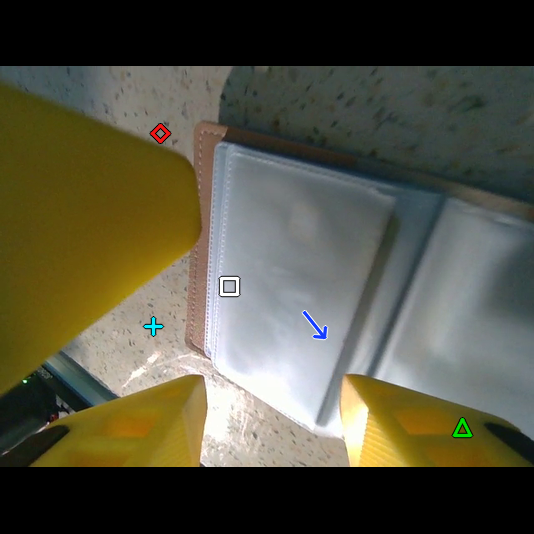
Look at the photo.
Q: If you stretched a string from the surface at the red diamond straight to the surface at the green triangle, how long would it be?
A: The real-world distance between the surface at the red diamond and the surface at the green triangle is approximately 138 millimeters.
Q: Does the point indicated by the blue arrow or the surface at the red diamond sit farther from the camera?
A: In this photo, of the point indicated by the blue arrow and the surface at the red diamond, the more distant one is the surface at the red diamond.
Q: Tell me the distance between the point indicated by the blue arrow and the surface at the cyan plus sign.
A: The distance from the point indicated by the blue arrow to the surface at the cyan plus sign is 119 millimeters.
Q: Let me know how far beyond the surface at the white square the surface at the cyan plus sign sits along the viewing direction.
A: Along the optical axis, the surface at the cyan plus sign is offset behind the surface at the white square by 62 millimeters.
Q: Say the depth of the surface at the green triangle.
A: In this image, the depth of the surface at the green triangle is roughly 62 millimeters.
